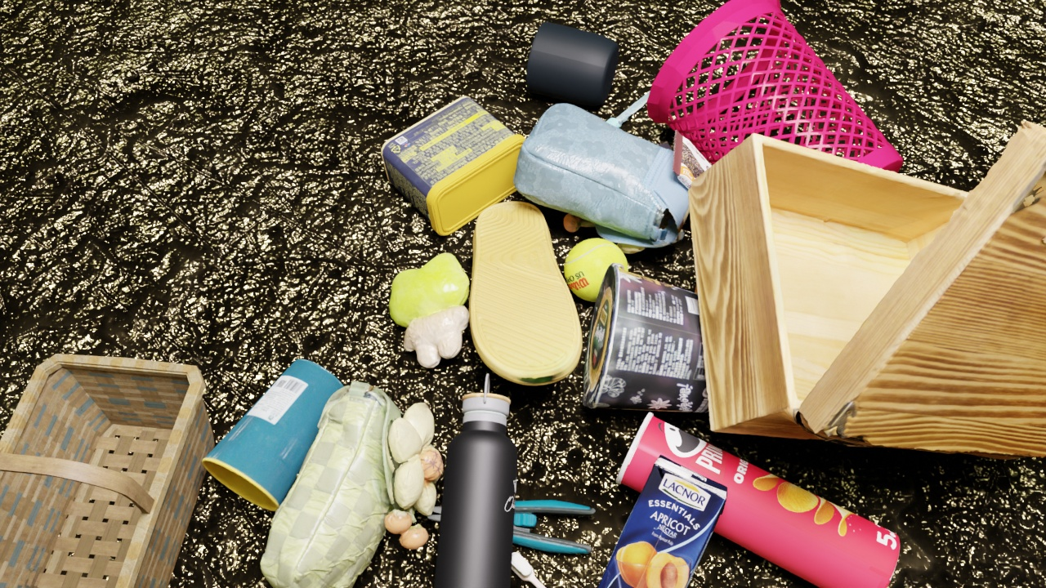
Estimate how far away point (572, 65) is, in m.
0.890
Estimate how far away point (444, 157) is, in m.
0.806
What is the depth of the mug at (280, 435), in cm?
67.9
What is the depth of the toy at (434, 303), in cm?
75.1
